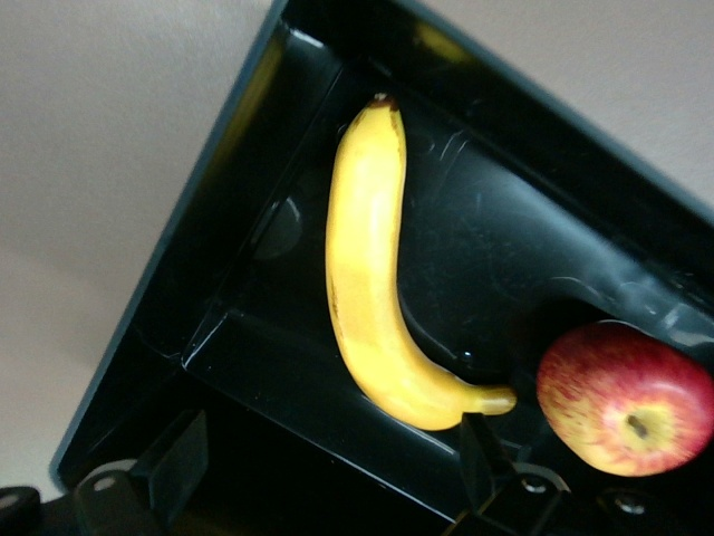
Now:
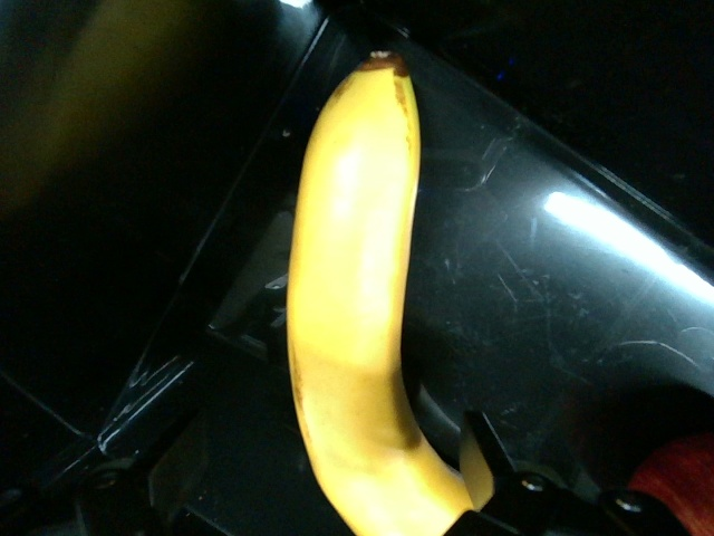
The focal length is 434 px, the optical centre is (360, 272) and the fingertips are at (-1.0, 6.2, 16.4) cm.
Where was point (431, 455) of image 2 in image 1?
[417, 349]
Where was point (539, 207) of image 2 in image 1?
[482, 186]
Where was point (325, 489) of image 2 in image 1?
[351, 368]
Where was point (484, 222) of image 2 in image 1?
[447, 197]
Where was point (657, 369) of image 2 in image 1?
[557, 288]
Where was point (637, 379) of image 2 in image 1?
[546, 296]
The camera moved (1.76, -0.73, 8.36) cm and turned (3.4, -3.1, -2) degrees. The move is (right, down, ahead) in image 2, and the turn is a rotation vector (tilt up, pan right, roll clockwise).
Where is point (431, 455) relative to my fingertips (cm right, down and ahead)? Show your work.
In image 1: (417, 349)
Lens distortion: small
With the camera's turn undone = (417, 349) rotated by (-3.4, 3.1, 2) degrees = (439, 379)
Disparity in y = 379 - 455 = -76 px
Pixels from centre = 379 - 272 = 107 px
Depth = (focal length * move down - pixels from centre * move ahead) / disparity = (434 * (-0.73) - 107 * 8.36) / (-76) = (-316.82 - 894.52) / (-76) = -1211.34 / (-76) = 15.9 cm
Right of the camera = (x - centre x) * depth / focal length = (431 - 360) * 15.9 / 434 = 2.6 cm
Down from the camera = (y - centre y) * depth / focal length = (455 - 272) * 15.9 / 434 = 6.7 cm
From the fingertips = (right, down, depth) - fingertips = (2.6, 6.7, 15.9) - (-1.0, 6.2, 16.4) = (3.6, 0.5, -0.5) cm
Between the fingers? maybe
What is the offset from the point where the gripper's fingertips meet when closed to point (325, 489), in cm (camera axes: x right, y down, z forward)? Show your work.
In image 1: (351, 368)
Lens distortion: small
With the camera's turn undone = (351, 368) rotated by (-3.4, 3.1, 2) degrees = (371, 395)
Disparity in y = 395 - 489 = -94 px
Pixels from centre = 395 - 272 = 123 px
Depth = (focal length * move down - pixels from centre * move ahead) / disparity = (434 * (-0.73) - 123 * 8.36) / (-94) = (-316.82 - 1028.28) / (-94) = -1345.1 / (-94) = 14.3 cm
Right of the camera = (x - centre x) * depth / focal length = (325 - 360) * 14.3 / 434 = -1.2 cm
Down from the camera = (y - centre y) * depth / focal length = (489 - 272) * 14.3 / 434 = 7.2 cm
From the fingertips = (right, down, depth) - fingertips = (-1.2, 7.2, 14.3) - (-1.0, 6.2, 16.4) = (-0.2, 1.0, -2.1) cm
Between the fingers? yes
